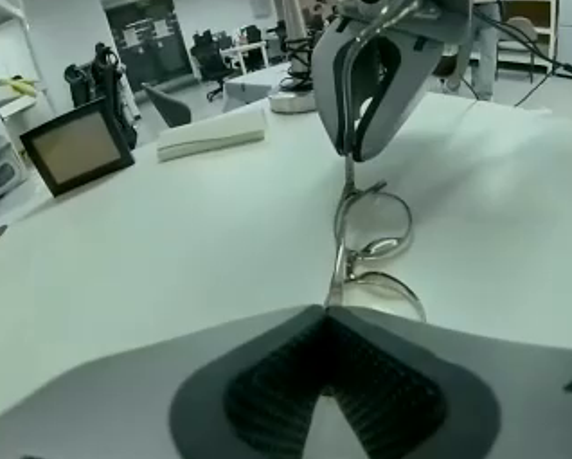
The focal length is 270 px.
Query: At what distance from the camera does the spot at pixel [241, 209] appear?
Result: 24.2 cm
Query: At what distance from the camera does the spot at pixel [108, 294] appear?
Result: 19.8 cm
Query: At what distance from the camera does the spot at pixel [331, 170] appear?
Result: 25.4 cm
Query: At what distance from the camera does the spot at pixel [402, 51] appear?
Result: 14.9 cm
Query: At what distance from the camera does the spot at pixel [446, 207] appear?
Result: 17.7 cm
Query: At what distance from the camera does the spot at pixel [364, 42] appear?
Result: 16.0 cm
